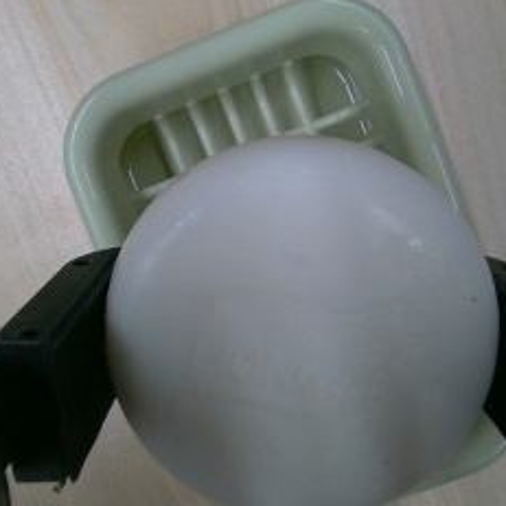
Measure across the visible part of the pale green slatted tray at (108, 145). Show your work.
True size ≈ 8.1 cm
Edge pixels: (67, 134), (425, 104)
Apparent size = √((425 − 67)² + (134 − 104)²) = 359 px
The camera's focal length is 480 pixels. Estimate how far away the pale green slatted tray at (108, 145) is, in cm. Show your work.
Distance from the camera = focal length × true size / apparent size = 480 × 8.1 / 359 = 10.8 cm
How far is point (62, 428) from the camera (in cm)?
6.7
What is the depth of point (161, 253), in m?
0.070
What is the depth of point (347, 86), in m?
0.114
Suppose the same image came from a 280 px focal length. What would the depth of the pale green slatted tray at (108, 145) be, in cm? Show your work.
Distance from the camera = focal length × true size / apparent size = 280 × 8.1 / 359 = 6.3 cm
